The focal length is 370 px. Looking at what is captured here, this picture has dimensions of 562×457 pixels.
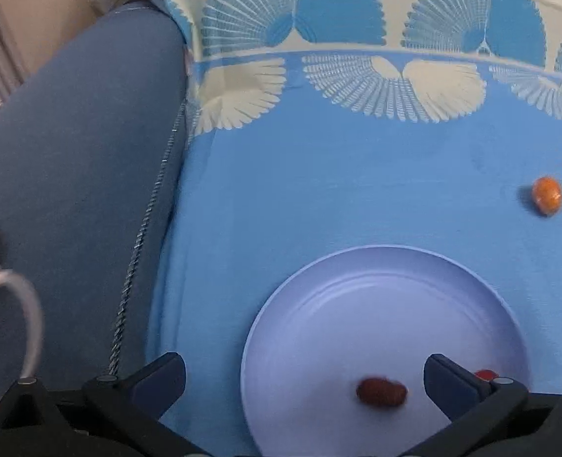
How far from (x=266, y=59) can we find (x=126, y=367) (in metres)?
0.446

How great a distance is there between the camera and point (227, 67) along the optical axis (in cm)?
49.7

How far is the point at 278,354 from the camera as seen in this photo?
0.805ft

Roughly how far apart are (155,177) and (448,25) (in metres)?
0.482

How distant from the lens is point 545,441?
5.0 cm

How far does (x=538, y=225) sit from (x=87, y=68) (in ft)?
1.609

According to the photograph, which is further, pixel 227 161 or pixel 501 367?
pixel 227 161

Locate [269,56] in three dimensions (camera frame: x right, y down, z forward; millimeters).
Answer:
(-20, -253, 499)

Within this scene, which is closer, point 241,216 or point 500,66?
point 241,216

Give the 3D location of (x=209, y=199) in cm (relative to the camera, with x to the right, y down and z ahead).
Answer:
(-7.2, -3.0, 36.8)

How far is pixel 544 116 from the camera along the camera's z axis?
1.383 feet

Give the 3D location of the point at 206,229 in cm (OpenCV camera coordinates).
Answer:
(-7.0, 0.0, 34.0)

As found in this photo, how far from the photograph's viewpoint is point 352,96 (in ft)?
1.557

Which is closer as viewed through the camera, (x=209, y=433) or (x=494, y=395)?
(x=494, y=395)

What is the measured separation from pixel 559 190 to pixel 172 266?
1.281 ft

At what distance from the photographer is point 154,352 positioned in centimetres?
26.0

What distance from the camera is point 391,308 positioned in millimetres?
266

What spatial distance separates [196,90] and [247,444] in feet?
1.469

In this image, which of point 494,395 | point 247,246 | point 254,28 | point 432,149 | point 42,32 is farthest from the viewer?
point 42,32

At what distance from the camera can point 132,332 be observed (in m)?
0.252

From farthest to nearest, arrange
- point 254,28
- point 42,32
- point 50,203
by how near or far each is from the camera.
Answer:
1. point 42,32
2. point 254,28
3. point 50,203

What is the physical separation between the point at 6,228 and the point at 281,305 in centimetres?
19.6

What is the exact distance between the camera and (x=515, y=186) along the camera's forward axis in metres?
0.344
